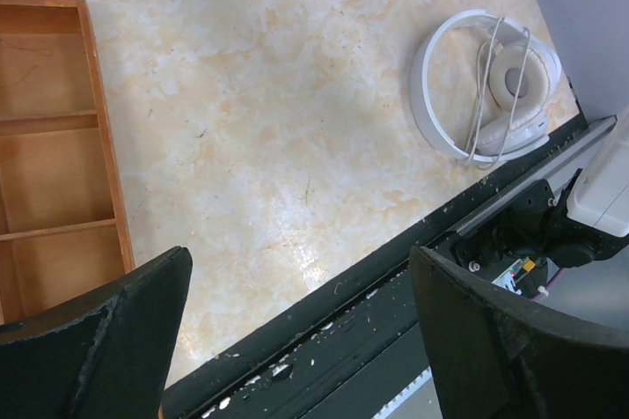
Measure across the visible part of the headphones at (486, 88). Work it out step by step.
Physical size ≈ 17.5 cm
Endpoints: (410, 74), (547, 100)
Size in the image = √((547 - 410)² + (100 - 74)²) = 139 px
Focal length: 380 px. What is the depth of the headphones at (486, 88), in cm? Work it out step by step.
Distance from the camera = focal length · physical size / size in the image = 380 · 17.5 / 139 = 47.8 cm
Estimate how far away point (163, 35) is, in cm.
35.7
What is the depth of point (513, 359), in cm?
7.7
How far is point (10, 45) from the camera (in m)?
0.307
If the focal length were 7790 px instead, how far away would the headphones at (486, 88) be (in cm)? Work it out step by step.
Distance from the camera = focal length · physical size / size in the image = 7790 · 17.5 / 139 = 980.8 cm
